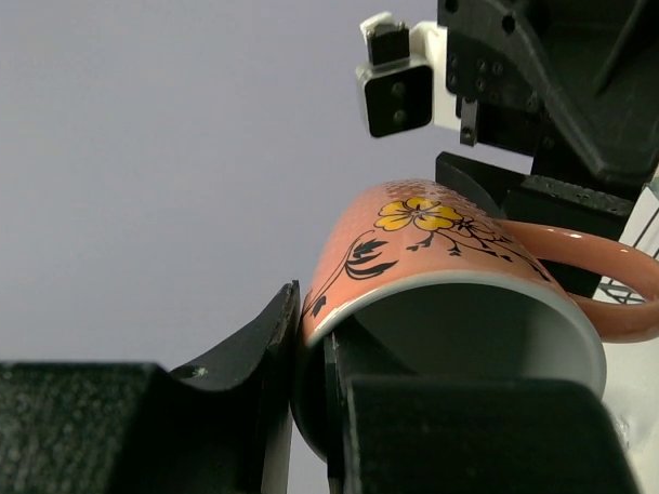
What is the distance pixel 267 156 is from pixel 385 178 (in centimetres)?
20.4

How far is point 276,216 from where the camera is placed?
25.87 inches

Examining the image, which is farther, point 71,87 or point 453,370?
point 71,87

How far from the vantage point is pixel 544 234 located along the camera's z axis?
0.537 feet

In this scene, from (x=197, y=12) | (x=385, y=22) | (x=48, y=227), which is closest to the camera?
(x=385, y=22)

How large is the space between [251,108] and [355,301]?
603 mm

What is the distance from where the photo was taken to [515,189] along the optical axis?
0.211 m

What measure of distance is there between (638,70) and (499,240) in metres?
0.084

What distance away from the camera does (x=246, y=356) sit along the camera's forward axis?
85 millimetres

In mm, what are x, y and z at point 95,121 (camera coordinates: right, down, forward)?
(-320, -172, 573)

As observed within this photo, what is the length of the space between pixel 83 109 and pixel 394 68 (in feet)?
1.648

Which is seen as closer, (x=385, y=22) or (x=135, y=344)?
(x=385, y=22)

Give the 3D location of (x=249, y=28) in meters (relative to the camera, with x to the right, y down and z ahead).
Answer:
(-0.122, -0.334, 0.641)

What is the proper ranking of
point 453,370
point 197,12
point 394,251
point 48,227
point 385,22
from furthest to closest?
point 197,12 > point 48,227 > point 385,22 > point 453,370 > point 394,251

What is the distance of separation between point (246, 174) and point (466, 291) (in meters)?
0.532

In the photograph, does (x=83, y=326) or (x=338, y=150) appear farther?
(x=338, y=150)

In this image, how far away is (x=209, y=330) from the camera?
2.054ft

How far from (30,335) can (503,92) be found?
622mm

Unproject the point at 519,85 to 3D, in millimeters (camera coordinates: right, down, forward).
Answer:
(90, -76, 198)

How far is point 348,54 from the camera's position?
0.689 m

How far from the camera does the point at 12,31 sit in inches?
21.36

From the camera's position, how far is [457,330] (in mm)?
153

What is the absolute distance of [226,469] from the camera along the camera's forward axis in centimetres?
6.1
